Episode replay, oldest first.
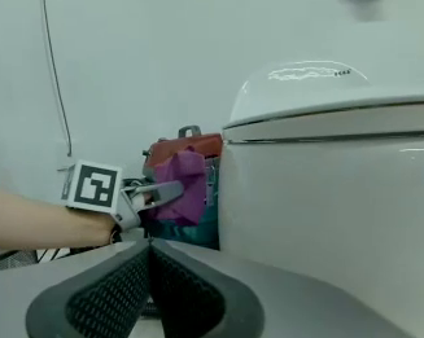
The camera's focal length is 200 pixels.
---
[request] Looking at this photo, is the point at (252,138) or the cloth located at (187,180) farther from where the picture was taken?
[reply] cloth located at (187,180)
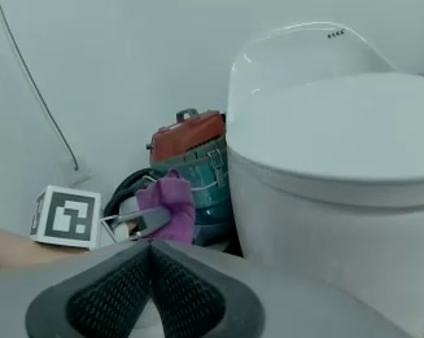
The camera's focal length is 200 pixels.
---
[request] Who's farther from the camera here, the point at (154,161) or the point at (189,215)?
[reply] point at (154,161)
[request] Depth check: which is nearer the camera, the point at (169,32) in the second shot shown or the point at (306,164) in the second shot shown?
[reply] point at (306,164) in the second shot shown
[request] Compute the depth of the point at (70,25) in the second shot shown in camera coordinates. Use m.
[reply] 0.485
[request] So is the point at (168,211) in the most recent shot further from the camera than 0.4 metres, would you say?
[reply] nope
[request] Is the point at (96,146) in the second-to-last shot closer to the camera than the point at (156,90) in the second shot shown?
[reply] yep
